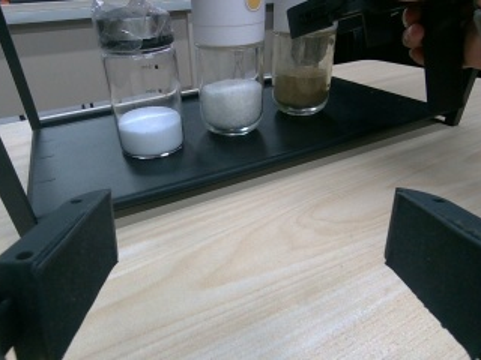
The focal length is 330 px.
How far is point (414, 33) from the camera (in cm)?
24.4
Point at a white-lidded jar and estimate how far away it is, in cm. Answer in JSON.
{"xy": [229, 20], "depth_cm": 24.3}
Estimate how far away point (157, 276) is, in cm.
17.5
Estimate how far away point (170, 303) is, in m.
0.159
